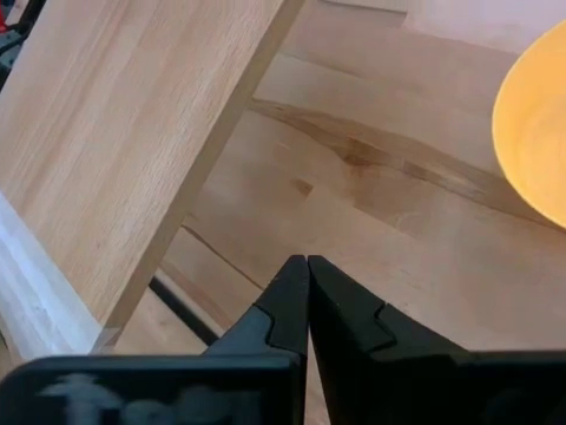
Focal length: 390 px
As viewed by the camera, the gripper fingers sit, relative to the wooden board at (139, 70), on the right.
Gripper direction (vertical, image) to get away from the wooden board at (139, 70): down.
